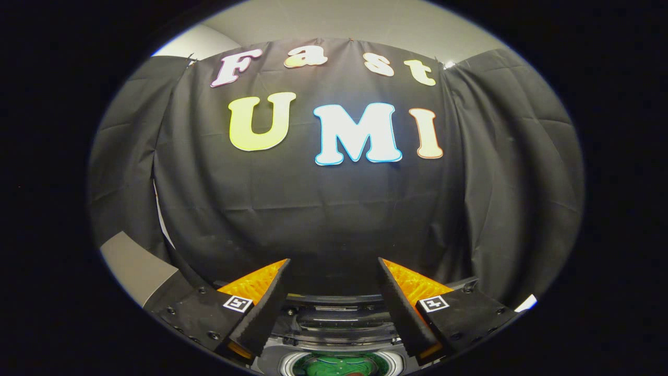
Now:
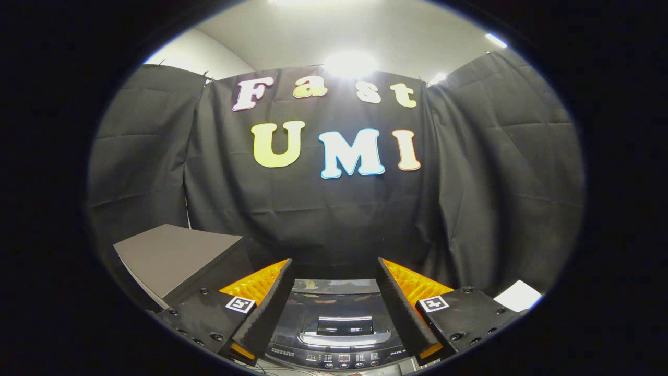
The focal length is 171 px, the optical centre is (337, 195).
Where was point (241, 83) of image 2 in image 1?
[225, 59]
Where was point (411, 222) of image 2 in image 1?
[427, 224]
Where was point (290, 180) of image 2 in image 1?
[274, 168]
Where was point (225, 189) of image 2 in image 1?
[196, 180]
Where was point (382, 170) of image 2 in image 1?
[398, 156]
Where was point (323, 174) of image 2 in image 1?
[319, 160]
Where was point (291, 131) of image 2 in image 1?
[278, 105]
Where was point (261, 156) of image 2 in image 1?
[238, 137]
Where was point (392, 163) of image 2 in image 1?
[410, 149]
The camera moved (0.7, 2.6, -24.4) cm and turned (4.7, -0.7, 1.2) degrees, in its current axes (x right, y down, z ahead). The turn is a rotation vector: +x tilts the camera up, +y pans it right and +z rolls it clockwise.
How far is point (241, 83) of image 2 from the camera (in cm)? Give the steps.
Match in image 1: (225, 59)
Lens distortion: too large to triangulate
Depth by eye ~ 81.2 cm
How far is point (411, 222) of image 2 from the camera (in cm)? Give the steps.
Match in image 1: (427, 224)
Lens distortion: too large to triangulate
Depth by eye ~ 98.3 cm
